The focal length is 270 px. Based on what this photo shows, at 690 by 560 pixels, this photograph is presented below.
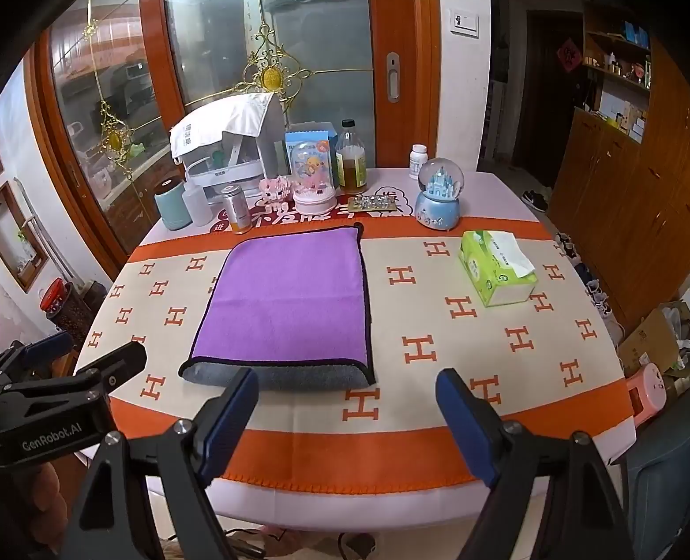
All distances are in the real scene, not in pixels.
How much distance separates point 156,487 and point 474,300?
0.599 m

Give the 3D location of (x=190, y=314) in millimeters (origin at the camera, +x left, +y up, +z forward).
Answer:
(292, -61, 449)

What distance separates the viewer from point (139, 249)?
633 millimetres

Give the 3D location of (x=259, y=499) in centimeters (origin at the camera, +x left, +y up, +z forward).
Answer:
(10.7, -26.7, 23.8)

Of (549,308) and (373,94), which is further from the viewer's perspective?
(373,94)

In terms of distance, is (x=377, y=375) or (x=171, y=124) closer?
(x=377, y=375)

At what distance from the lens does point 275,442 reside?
29.2 centimetres

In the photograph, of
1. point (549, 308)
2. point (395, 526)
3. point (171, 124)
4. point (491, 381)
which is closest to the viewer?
point (395, 526)

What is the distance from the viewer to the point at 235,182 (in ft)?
2.277

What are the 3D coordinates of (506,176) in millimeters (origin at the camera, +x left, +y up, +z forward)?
(-1831, 1222, 2533)

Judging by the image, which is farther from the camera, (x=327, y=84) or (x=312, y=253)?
(x=327, y=84)

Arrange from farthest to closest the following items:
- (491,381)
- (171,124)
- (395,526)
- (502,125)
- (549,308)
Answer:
1. (502,125)
2. (171,124)
3. (549,308)
4. (491,381)
5. (395,526)

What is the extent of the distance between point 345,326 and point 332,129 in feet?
1.688

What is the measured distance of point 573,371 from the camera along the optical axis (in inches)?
12.06

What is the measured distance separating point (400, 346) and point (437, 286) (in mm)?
140

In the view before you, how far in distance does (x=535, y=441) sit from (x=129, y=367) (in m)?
0.194

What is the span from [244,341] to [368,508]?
11.95 inches

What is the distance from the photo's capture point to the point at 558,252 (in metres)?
0.502

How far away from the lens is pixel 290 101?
67.8 cm

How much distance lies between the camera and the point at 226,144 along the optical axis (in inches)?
24.39

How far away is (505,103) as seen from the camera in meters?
2.344

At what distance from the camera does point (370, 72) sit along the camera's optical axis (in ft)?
2.046

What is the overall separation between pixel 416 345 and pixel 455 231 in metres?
0.308
